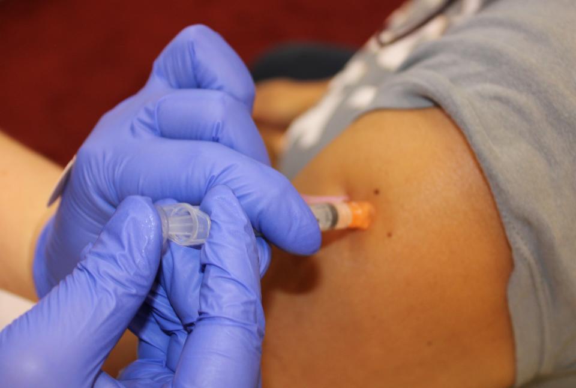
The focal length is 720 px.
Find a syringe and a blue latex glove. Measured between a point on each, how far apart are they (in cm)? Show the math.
Syringe: pixel (199, 222), depth ≈ 31.2 cm
Blue latex glove: pixel (176, 155), depth ≈ 32.7 cm
Difference in the image plane ≈ 3.3 cm
Depth difference = 32.7 − 31.2 = 1.5 cm
Total distance = √(difference in the image plane² + depth difference²) = √(3.3² + 1.5²) = 3.6 cm
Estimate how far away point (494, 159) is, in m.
0.32
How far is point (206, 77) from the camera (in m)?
0.36
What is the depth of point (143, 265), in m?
0.30
